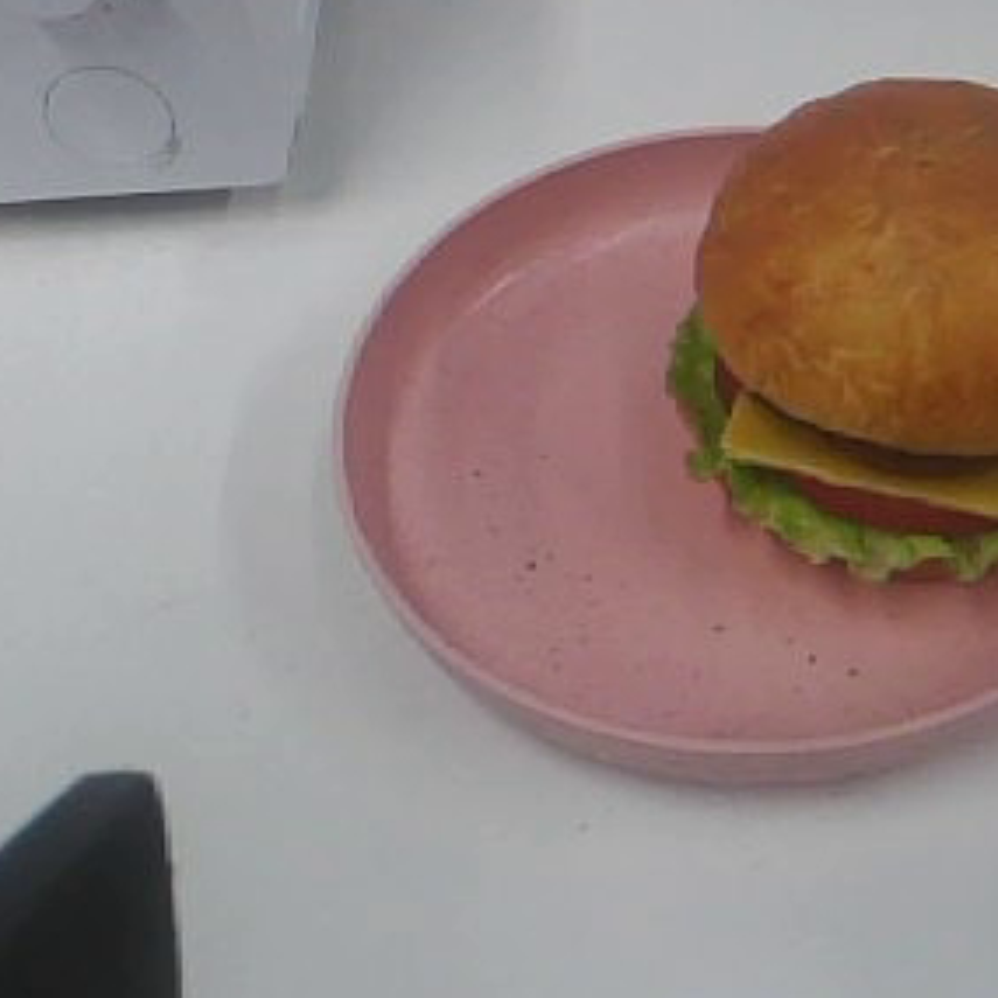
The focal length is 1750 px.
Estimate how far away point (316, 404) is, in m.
0.485
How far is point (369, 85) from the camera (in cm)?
57.4
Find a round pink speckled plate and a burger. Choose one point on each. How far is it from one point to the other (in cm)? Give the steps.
Round pink speckled plate: at (586, 586), depth ≈ 42.7 cm
Burger: at (908, 351), depth ≈ 35.9 cm
Gap across the image ≈ 8.6 cm
Depth gap = 42.7 − 35.9 = 6.8 cm
Total distance = √(gap across the image² + depth gap²) = √(8.6² + 6.8²) = 11.0 cm
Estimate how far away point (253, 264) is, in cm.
52.1
